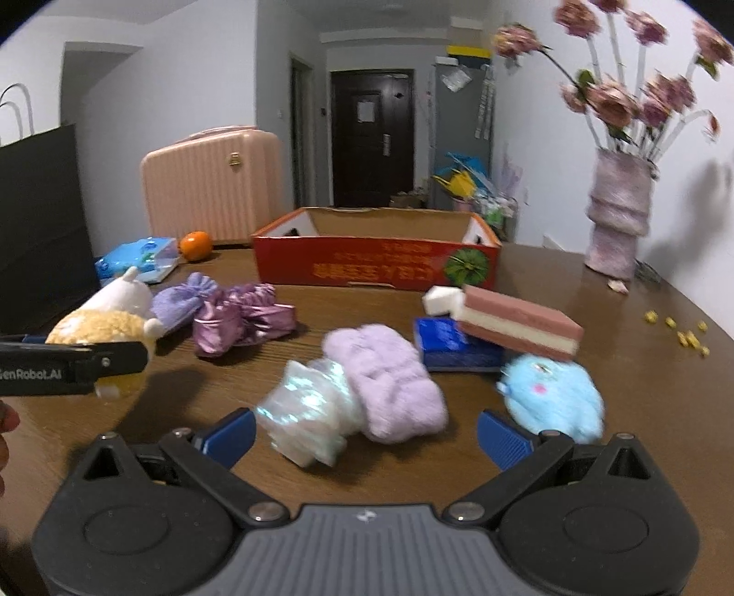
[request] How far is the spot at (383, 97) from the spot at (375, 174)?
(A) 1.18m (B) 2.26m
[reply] (A)
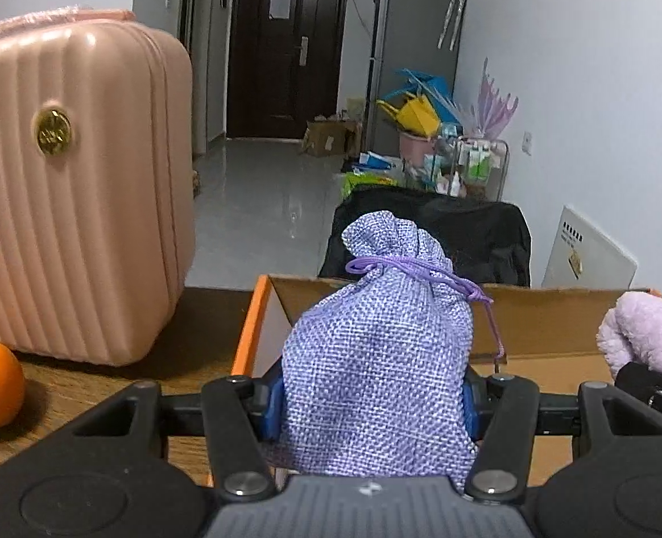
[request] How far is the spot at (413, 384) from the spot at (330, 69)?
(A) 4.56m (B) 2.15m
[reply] (A)
